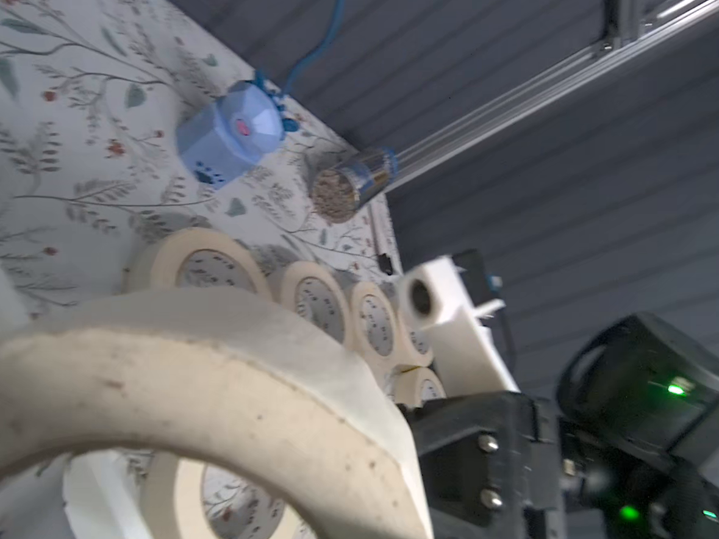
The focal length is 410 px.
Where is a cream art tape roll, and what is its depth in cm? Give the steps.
Location: (199, 258)
Edges: (136, 258), (256, 264)
Apparent span = sqrt((256 - 136)^2 + (264 - 258)^2) = 120 px
Real span: about 9.6 cm
Distance from the camera = focal length * real span / apparent span = 410 * 9.6 / 120 = 32.8 cm
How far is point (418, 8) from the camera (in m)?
0.551
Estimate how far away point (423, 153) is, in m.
0.841
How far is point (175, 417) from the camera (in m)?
0.062
